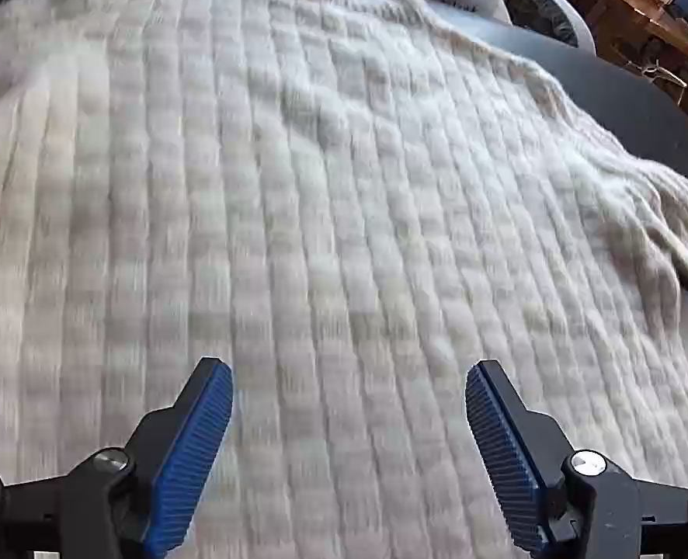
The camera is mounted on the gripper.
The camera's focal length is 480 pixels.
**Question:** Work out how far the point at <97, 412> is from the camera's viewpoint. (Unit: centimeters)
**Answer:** Depth: 15.0 centimeters.

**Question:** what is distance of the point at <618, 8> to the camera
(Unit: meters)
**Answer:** Approximately 0.908 meters.

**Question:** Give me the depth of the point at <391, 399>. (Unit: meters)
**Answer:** I'd say 0.195 meters.

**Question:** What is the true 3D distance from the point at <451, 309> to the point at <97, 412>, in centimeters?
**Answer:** About 16.5 centimeters, straight-line.

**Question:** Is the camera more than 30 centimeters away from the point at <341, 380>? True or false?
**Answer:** false

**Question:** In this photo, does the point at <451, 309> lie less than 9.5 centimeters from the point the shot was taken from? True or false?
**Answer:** false

